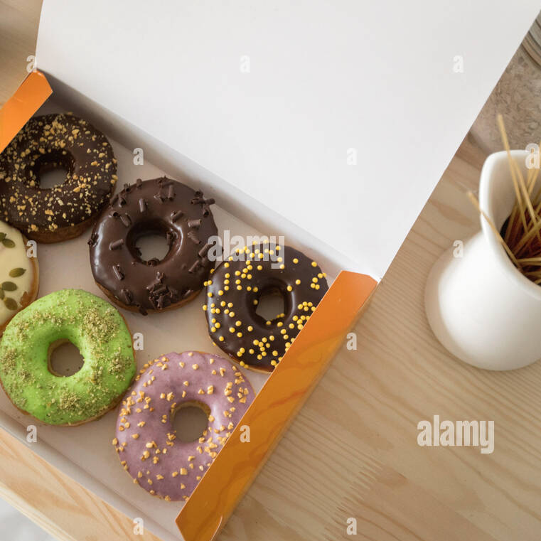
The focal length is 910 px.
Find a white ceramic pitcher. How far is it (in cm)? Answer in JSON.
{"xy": [516, 303], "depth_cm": 47.1}
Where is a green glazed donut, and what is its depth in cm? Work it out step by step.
Position in the image: (91, 343)
Endpoints: (6, 392), (124, 323)
Size in the image = √((124 - 6)² + (392 - 323)²) = 137 px
Physical size ≈ 8.6 cm
Depth = focal length · physical size / size in the image = 910 · 8.6 / 137 = 57.1 cm
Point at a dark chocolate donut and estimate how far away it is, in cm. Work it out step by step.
Position in the image: (62, 197)
Endpoints: (4, 220), (102, 134)
Size in the image = √((102 - 4)² + (220 - 134)²) = 130 px
Physical size ≈ 8.6 cm
Depth = focal length · physical size / size in the image = 910 · 8.6 / 130 = 60.2 cm
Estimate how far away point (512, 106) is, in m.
0.544
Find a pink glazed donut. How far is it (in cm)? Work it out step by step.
Position in the image: (156, 419)
Endpoints: (138, 484), (220, 357)
Size in the image = √((220 - 138)² + (484 - 357)²) = 151 px
Physical size ≈ 9.4 cm
Depth = focal length · physical size / size in the image = 910 · 9.4 / 151 = 56.6 cm
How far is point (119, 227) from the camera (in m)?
0.590
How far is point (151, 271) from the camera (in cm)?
58.8
